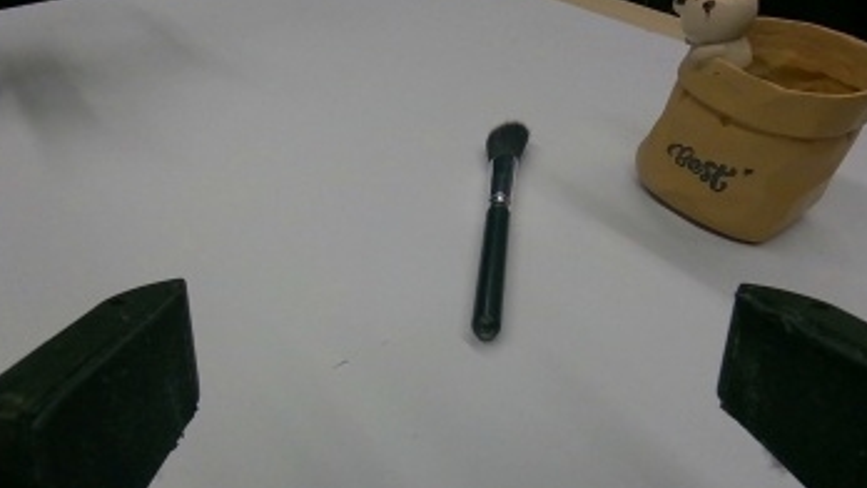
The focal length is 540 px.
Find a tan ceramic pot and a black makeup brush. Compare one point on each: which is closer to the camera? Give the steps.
Tan ceramic pot: pixel (753, 135), depth ≈ 22.2 cm
Black makeup brush: pixel (509, 138), depth ≈ 30.1 cm
Comparison: 22.2 < 30.1
Closer to the camera: tan ceramic pot
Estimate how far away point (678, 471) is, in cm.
17.9
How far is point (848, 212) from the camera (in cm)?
27.0
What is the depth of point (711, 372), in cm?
20.6
